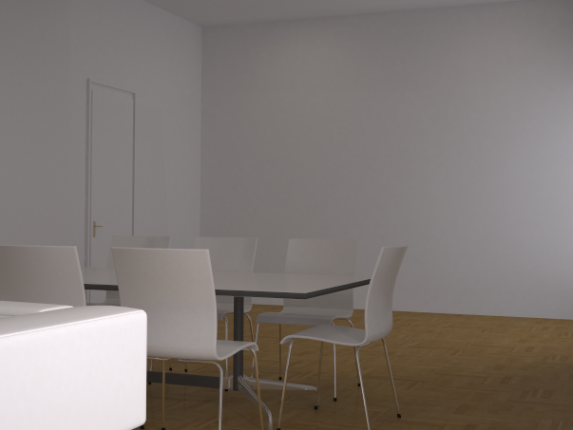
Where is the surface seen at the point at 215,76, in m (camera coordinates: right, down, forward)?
(-0.90, -1.76, 10.69)

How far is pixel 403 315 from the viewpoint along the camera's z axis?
30.6ft

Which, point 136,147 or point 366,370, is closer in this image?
point 366,370

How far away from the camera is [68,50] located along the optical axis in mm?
7954

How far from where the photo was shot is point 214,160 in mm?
10681

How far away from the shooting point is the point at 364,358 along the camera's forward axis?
6.41 m

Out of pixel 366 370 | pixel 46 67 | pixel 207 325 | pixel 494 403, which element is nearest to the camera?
pixel 207 325

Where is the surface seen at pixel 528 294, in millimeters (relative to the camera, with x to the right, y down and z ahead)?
(2659, 875, 9217)

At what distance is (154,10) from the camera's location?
968 centimetres

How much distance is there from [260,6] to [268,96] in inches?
47.2

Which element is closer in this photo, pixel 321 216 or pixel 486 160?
pixel 486 160

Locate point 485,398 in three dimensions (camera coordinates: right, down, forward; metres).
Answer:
(1.18, 1.09, 5.00)

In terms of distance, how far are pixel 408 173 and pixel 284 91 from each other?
1860 mm

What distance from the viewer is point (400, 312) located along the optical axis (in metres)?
9.60

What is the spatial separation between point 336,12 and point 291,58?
0.81 m

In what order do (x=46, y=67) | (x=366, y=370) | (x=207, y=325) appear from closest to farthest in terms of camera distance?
(x=207, y=325) < (x=366, y=370) < (x=46, y=67)

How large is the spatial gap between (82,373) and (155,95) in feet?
27.3

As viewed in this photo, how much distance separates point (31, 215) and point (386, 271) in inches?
171

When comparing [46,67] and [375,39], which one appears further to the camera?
[375,39]

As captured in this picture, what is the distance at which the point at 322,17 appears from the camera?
10152mm

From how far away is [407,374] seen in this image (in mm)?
5750

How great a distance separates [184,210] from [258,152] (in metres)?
1.16

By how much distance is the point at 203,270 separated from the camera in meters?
3.53
